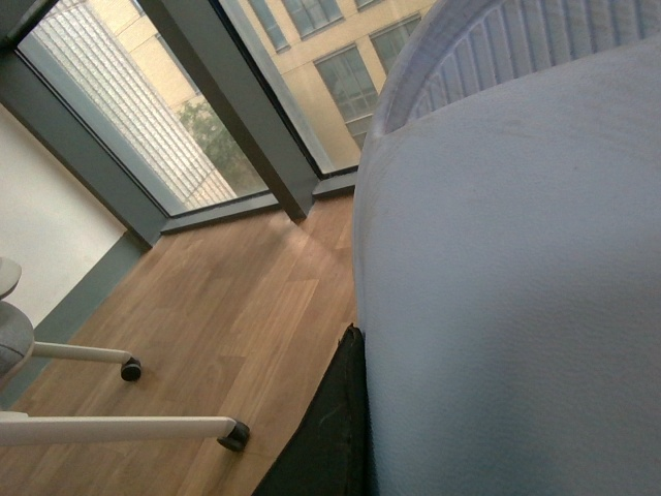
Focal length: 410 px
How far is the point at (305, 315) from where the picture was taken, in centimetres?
about 99.1 centimetres
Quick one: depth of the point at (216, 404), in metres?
about 0.918 metres
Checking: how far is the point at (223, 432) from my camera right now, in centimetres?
about 77.3 centimetres
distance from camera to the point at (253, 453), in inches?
about 30.3 inches
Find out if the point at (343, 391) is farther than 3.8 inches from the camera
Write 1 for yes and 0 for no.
0
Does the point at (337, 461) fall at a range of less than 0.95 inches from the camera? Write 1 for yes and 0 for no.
0
